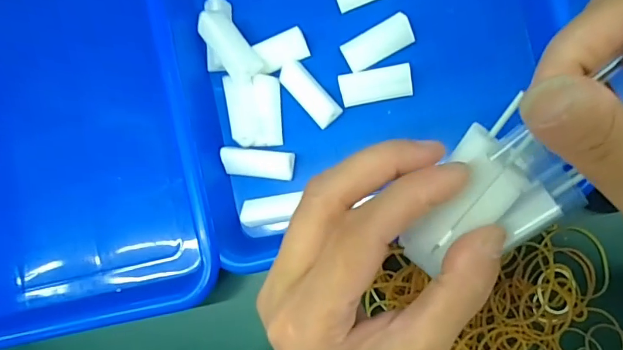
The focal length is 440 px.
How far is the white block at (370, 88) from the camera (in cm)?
28.3
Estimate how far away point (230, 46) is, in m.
0.28
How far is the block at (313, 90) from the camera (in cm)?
29.1
